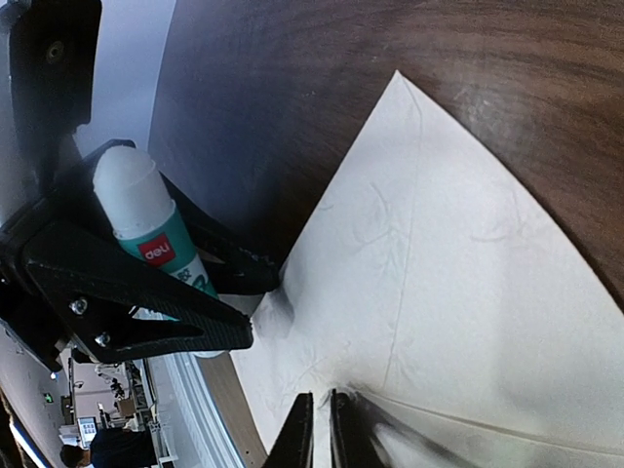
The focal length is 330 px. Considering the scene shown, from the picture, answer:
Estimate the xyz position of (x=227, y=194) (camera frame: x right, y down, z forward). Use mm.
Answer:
(-47, -20, 170)

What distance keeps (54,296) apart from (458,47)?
138 mm

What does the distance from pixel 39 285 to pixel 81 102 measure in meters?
0.063

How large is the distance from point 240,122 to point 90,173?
77 mm

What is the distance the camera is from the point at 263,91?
136mm

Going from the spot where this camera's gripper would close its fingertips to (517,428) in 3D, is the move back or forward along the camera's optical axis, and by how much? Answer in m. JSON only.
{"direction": "back", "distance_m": 0.043}

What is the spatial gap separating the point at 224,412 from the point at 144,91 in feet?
1.702

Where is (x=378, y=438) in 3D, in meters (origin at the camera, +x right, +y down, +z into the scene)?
(0.018, 0.059, 0.081)

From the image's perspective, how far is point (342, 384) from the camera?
0.309 feet

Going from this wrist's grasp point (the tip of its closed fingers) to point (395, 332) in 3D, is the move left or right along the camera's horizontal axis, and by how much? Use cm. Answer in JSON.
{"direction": "right", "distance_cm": 1.8}

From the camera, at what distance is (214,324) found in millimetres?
95

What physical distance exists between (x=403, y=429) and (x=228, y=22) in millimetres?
229

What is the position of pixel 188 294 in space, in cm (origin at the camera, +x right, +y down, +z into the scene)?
(-3.9, 1.9, 9.4)

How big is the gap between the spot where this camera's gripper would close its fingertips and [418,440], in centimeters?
3.3

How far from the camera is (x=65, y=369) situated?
10.401 ft

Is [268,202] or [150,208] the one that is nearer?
[150,208]

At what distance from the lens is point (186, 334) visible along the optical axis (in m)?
0.104

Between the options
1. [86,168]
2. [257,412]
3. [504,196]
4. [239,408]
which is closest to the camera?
[504,196]

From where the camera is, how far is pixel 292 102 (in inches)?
4.55

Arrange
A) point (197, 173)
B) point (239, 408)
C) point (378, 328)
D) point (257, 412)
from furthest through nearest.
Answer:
point (197, 173) > point (239, 408) > point (257, 412) > point (378, 328)

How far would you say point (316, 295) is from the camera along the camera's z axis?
10.5 cm

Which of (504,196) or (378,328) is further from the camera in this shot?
(378,328)

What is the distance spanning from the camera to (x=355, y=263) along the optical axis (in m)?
0.090

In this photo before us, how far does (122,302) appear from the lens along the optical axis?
0.295 feet

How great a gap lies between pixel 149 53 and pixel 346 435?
59.1 centimetres

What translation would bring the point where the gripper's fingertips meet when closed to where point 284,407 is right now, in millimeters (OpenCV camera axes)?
(-15, 18, 33)

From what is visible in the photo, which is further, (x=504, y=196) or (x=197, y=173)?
(x=197, y=173)
